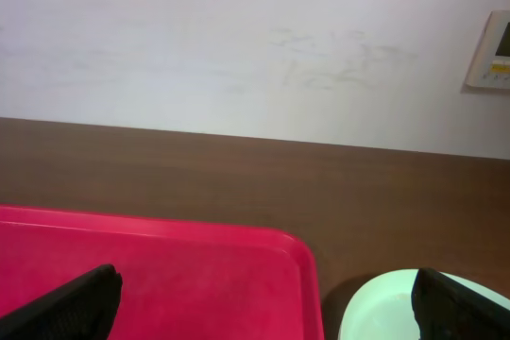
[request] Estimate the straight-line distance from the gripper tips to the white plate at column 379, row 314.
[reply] About 223 mm.
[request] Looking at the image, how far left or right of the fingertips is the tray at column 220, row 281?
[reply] It comes to 44 mm to the left.
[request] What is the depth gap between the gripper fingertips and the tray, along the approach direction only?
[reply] Something like 156 mm.
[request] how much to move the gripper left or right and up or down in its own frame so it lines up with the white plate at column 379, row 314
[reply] Move the gripper 101 mm to the right and 159 mm down.
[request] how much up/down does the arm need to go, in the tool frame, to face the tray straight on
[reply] It's 155 mm down.
